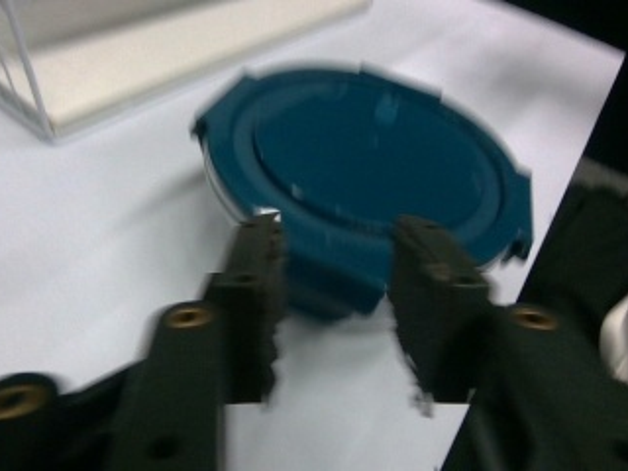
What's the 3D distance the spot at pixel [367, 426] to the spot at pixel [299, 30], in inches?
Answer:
14.1 inches
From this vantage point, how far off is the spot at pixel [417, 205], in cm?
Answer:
17.6 centimeters
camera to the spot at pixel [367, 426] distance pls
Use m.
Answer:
0.180 meters
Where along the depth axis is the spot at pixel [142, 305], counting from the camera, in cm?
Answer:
19.6 centimeters
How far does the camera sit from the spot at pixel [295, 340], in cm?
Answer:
20.0 centimeters
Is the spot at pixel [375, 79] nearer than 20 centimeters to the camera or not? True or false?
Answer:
False
